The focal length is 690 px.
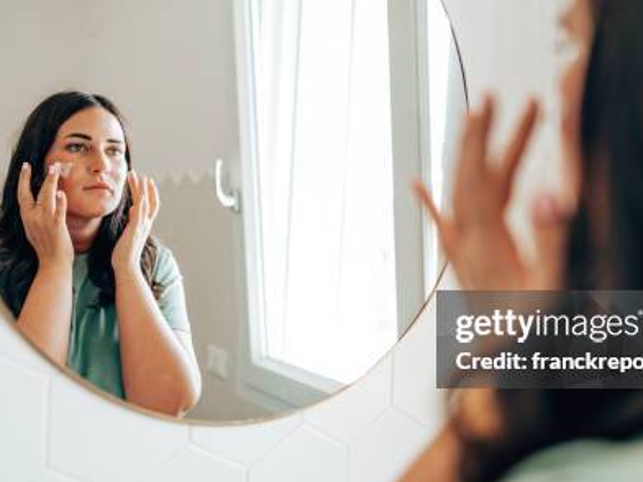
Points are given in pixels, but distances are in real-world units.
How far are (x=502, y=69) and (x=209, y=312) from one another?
609 millimetres

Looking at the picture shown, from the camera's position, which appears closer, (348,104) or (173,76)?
(173,76)

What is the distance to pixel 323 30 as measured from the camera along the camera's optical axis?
2.76 feet

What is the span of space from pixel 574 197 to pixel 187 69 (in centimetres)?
46

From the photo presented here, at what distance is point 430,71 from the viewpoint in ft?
3.06

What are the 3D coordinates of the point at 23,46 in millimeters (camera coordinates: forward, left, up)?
(640, 274, 179)

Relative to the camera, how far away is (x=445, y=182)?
936 millimetres

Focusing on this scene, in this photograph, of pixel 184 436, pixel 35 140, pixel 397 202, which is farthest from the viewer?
pixel 397 202

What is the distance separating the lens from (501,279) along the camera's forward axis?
3.22 ft

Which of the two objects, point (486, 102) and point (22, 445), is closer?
point (22, 445)

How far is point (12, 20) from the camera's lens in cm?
64

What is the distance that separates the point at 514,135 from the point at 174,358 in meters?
0.63

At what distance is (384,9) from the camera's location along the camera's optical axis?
2.90ft

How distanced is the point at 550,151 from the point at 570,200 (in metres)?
0.30

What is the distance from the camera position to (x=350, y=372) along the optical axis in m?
0.88

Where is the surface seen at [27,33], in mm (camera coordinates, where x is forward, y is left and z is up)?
(641, 272, 192)

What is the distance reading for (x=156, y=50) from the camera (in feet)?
2.32

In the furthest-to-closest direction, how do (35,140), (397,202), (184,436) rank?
(397,202)
(184,436)
(35,140)

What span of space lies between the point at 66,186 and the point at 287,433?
15.6 inches

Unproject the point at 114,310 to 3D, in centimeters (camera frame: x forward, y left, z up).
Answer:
(70, 21, -7)

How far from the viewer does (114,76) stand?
0.68 m

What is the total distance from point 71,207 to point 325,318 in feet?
1.12

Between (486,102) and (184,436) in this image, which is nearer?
(184,436)
